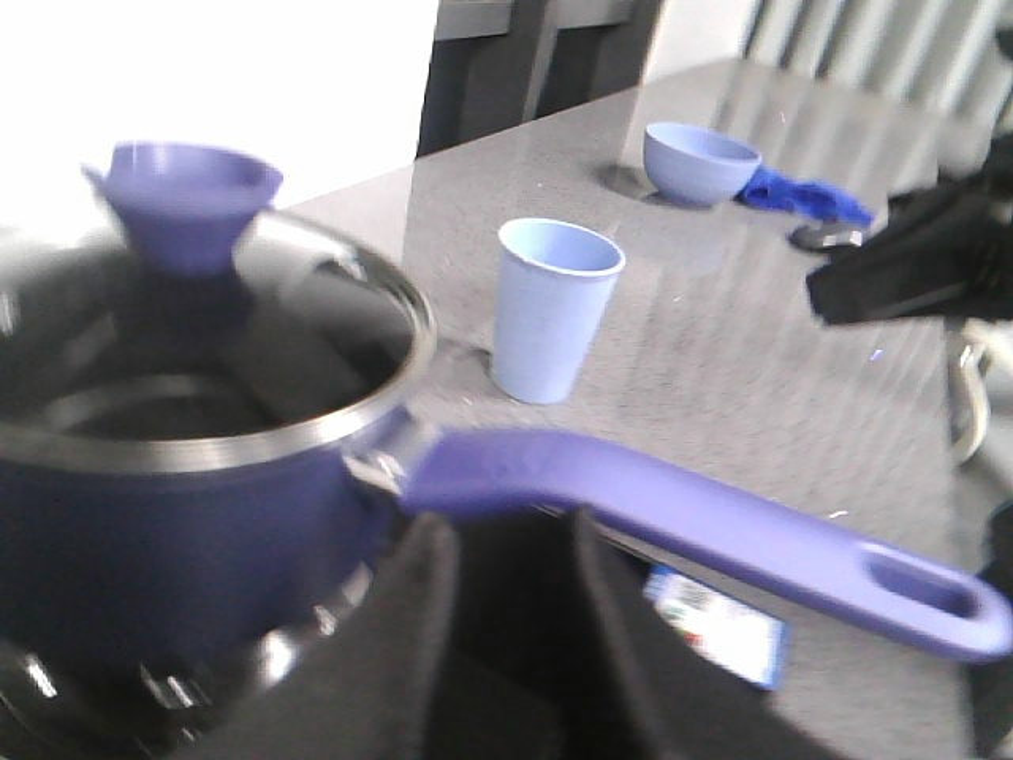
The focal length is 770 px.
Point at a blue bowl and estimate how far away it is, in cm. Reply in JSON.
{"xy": [698, 167], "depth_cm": 90.3}
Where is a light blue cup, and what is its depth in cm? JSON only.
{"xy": [546, 336], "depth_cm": 49.1}
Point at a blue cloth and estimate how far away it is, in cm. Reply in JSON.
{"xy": [771, 190], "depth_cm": 100.0}
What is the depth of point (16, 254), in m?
0.27
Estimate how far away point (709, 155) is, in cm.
98.9
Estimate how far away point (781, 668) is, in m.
0.37
